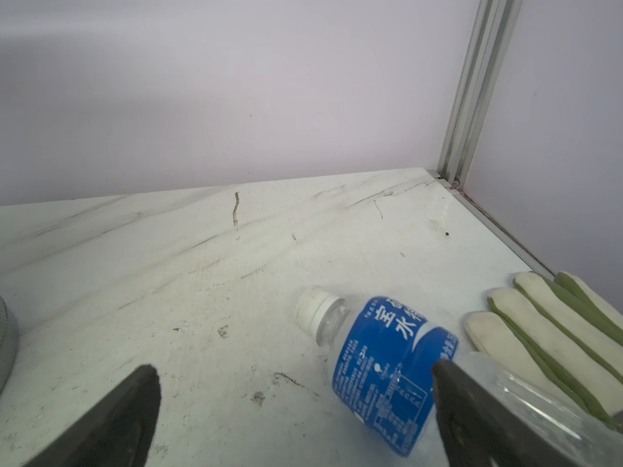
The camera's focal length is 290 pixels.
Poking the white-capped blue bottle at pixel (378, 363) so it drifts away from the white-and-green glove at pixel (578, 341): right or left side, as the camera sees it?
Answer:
right
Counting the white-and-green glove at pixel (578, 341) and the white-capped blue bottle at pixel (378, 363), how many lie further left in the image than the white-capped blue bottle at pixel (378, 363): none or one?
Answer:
none
